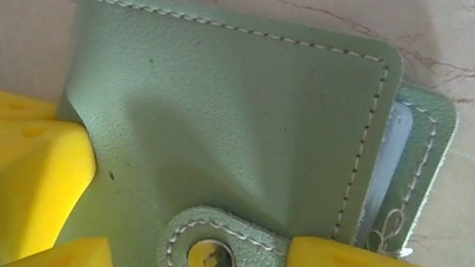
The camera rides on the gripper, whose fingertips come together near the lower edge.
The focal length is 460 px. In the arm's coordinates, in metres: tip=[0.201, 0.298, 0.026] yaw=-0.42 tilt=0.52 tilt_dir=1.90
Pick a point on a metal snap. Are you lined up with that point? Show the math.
Metal snap: pixel (208, 258)
Where the gripper would land: (207, 253)
Offset right in the picture ≈ 0.000 m
Offset up in the picture ≈ -0.001 m
Picture right, in the arm's axes = (cos(yaw), sin(yaw)) = (cos(-0.42), sin(-0.42)) = (0.913, -0.408)
Picture up, in the arm's axes = (-sin(yaw), cos(yaw)) = (0.408, 0.913)
Move = offset right * picture right + offset up * picture up = 0.000 * (0.913, -0.408) + (-0.001) * (0.408, 0.913) = (0.000, -0.001) m
Target = tip + move = (0.201, 0.298) + (0.000, -0.001) = (0.201, 0.297) m
Distance to move = sqrt(0.000^2 + (-0.001)^2) = 0.001 m
Lined up (within 0.02 m)? 0.001 < 0.02, so yes
